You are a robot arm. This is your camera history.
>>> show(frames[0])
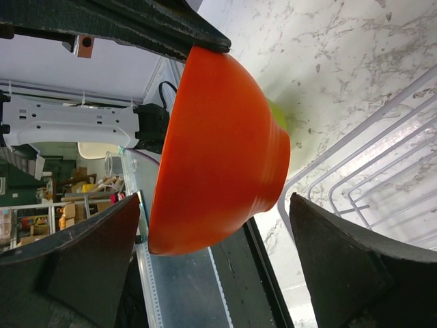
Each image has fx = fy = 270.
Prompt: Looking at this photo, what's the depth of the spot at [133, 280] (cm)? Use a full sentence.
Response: From the viewpoint of this photo, the spot at [133, 280] is 111.3 cm away.

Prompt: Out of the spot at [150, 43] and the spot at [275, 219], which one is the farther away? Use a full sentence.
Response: Checking the spot at [150, 43] against the spot at [275, 219], the farther from the camera turns out to be the spot at [275, 219].

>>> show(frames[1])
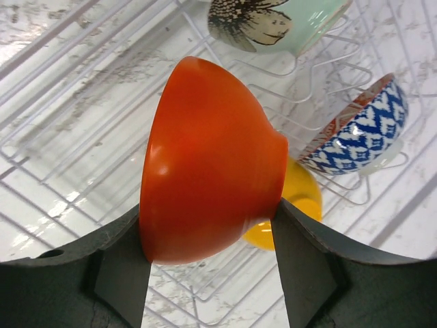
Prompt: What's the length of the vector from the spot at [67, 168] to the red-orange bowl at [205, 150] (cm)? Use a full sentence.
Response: Going straight from the spot at [67, 168] to the red-orange bowl at [205, 150] covers 20.3 cm.

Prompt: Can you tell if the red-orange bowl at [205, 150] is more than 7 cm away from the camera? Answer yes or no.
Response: Yes

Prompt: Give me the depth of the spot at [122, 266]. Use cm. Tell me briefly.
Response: The depth of the spot at [122, 266] is 9.1 cm.

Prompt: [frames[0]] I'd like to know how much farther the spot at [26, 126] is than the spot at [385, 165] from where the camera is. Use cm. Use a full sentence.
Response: From the camera, the spot at [26, 126] is more distant than the spot at [385, 165] by 10.3 cm.

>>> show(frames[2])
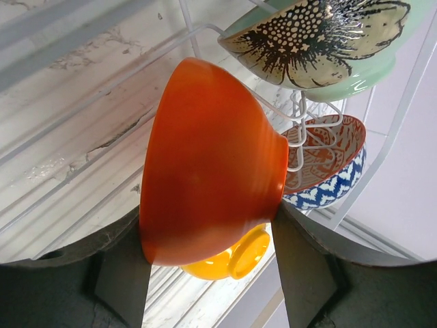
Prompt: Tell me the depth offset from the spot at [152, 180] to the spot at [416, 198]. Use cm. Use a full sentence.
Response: The depth gap between the spot at [152, 180] and the farther spot at [416, 198] is 43.1 cm.

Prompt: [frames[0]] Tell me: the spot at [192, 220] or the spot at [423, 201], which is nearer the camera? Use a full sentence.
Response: Comparing how far the spot at [192, 220] and the spot at [423, 201] are from the camera, the nearer is the spot at [192, 220].

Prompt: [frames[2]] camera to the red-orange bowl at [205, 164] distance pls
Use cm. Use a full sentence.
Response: In camera coordinates, the red-orange bowl at [205, 164] has a depth of 10.1 cm.

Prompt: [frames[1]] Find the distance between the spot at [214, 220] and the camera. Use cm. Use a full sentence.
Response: The estimated depth of the spot at [214, 220] from the camera is 10.6 cm.

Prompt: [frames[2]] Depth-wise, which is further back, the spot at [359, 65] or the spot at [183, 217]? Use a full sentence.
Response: Comparing the spot at [359, 65] with the spot at [183, 217], the object at greater depth is the spot at [359, 65].

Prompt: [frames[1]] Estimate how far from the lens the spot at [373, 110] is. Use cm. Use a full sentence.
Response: From the lens, the spot at [373, 110] is about 20.9 cm away.

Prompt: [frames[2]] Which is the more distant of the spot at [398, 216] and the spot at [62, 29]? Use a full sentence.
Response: Of the spot at [398, 216] and the spot at [62, 29], the one sitting further away is the spot at [398, 216].

